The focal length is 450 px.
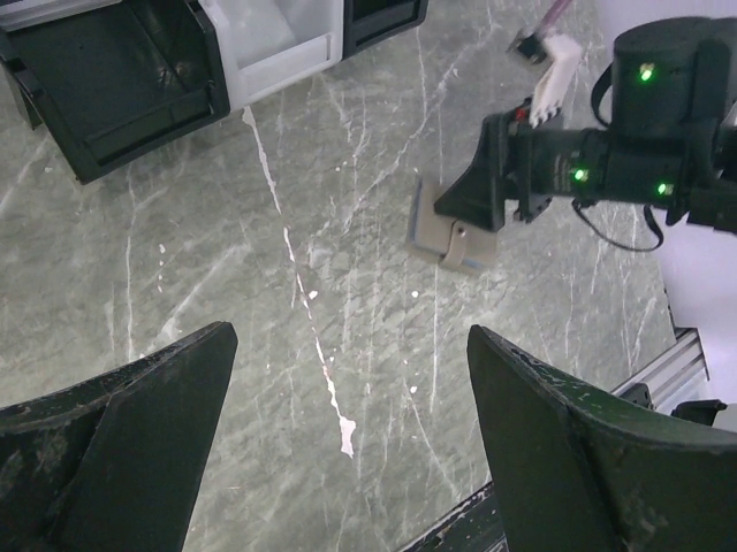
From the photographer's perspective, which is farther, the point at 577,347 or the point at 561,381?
the point at 577,347

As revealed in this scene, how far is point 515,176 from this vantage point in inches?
15.12

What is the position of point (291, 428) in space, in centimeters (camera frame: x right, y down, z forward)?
(-6.4, 12.7, 38.1)

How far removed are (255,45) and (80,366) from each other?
29.5cm

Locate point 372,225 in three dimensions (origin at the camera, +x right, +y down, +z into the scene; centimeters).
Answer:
(0.5, -5.2, 44.1)

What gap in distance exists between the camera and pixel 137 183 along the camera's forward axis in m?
0.337

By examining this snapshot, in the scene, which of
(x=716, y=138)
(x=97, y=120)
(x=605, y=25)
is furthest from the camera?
(x=605, y=25)

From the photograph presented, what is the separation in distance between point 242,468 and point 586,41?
0.735 m

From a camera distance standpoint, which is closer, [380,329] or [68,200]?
[68,200]

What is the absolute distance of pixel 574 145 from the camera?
1.166ft

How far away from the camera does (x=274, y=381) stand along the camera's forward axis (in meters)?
0.377

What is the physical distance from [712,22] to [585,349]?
0.416 meters

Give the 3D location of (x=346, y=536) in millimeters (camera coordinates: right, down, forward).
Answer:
(-19, 229, 398)

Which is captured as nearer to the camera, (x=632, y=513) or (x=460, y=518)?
(x=632, y=513)

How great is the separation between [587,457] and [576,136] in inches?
13.34

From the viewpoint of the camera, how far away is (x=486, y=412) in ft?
0.434

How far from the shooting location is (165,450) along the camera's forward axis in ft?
0.348

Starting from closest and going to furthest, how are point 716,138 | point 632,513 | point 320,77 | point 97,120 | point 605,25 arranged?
point 632,513
point 716,138
point 97,120
point 320,77
point 605,25

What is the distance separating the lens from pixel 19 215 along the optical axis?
29.8 centimetres

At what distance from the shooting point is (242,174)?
0.379 meters

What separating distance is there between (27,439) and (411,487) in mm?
427

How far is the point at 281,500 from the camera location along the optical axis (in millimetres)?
371

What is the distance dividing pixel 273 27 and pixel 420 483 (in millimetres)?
452
